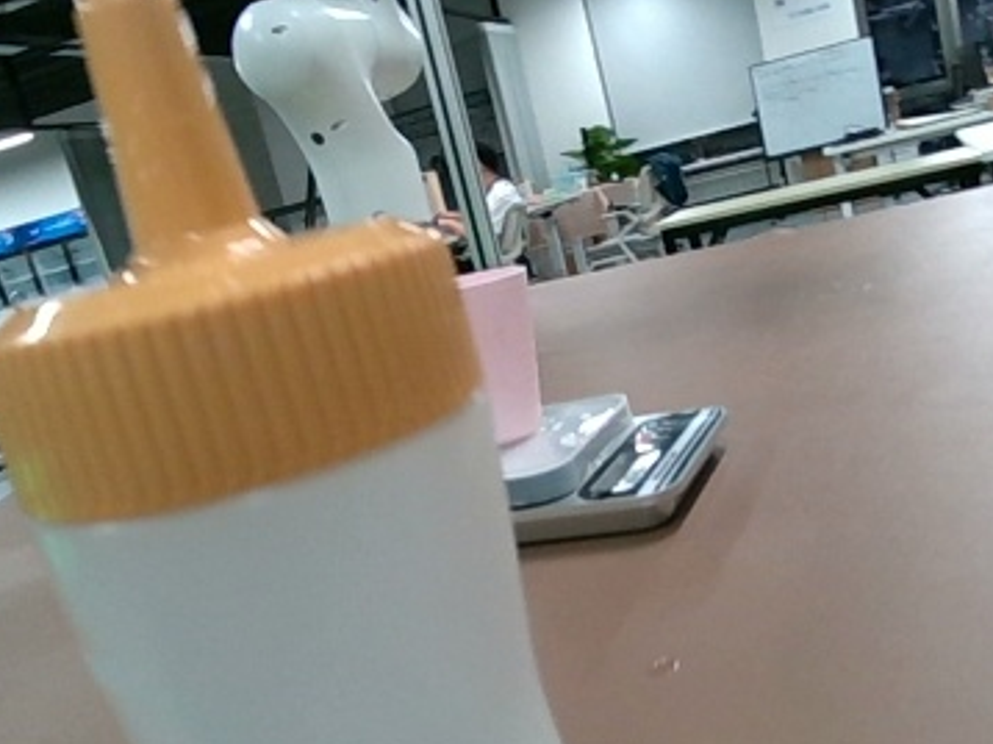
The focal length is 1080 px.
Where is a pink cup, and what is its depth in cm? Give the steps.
Position in the image: (500, 309)
Opposite edges: (491, 270), (524, 436)
Size in the image = sqrt((524 - 491)^2 + (436 - 270)^2) = 169 px
Physical size: about 8.7 cm
Depth = focal length * physical size / size in the image = 1080 * 8.7 / 169 = 55.6 cm
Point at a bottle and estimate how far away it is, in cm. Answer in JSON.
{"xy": [245, 442], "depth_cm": 9.5}
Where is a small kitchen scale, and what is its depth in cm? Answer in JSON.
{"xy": [603, 470], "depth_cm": 52.8}
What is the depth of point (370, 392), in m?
0.10
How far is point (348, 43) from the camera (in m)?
1.07
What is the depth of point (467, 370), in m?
0.11
